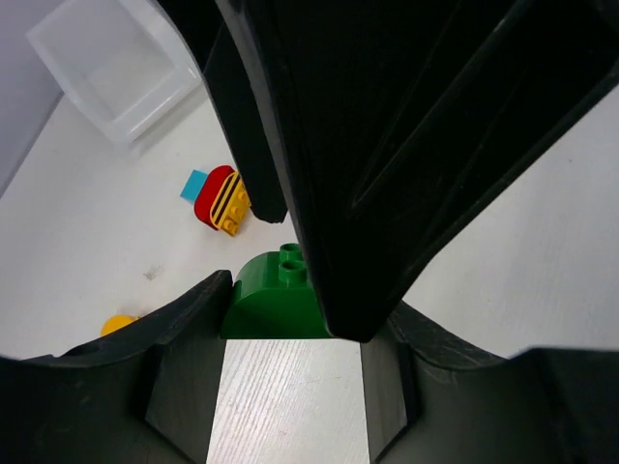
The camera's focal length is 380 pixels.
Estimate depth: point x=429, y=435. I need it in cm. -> 6.5 cm, roughly.
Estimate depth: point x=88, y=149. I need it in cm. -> 46.8 cm, roughly.
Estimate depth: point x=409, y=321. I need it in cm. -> 9.5 cm, roughly.
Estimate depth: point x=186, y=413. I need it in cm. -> 9.5 cm, roughly.
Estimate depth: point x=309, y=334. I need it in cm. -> 12.3 cm, roughly.
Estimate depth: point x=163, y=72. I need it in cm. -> 47.4 cm, roughly.
